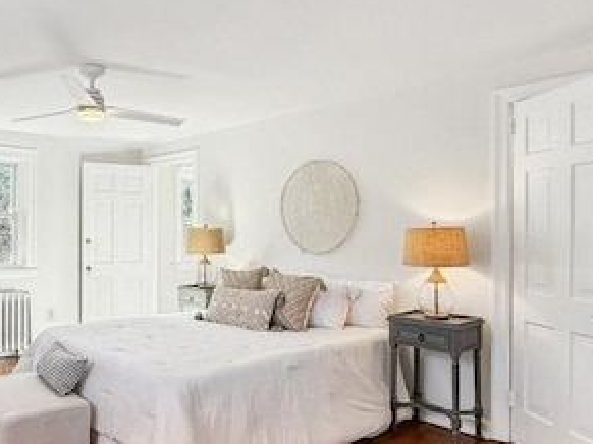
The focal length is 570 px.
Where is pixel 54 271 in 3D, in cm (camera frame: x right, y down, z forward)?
(-266, 54, 584)

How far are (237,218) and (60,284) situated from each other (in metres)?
2.20

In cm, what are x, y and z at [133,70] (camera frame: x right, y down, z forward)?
(-106, -98, 359)

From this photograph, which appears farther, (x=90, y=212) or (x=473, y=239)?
(x=90, y=212)

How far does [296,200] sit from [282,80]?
3.91 feet

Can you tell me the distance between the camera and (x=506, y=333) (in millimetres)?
3742

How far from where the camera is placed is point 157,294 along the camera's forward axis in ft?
20.9

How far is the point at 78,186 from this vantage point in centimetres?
605

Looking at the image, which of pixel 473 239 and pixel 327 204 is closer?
pixel 473 239

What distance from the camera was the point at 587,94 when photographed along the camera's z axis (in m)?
3.22

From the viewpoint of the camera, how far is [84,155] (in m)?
6.13

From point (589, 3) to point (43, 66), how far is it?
2.91 meters

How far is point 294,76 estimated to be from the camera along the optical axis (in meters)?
3.90

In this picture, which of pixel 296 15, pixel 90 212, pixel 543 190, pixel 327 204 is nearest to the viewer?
pixel 296 15

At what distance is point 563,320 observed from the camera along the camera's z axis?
3.33m

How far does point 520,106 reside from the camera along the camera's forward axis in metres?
3.66

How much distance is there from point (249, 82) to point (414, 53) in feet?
3.55

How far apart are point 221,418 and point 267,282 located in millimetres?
1700

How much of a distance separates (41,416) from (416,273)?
2.70 m

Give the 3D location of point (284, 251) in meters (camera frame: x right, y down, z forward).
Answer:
(-0.15, 0.26, 5.00)

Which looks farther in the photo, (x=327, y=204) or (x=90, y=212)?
(x=90, y=212)

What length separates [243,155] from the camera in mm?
5346

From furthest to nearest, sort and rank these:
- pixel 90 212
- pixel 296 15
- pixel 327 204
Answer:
pixel 90 212, pixel 327 204, pixel 296 15
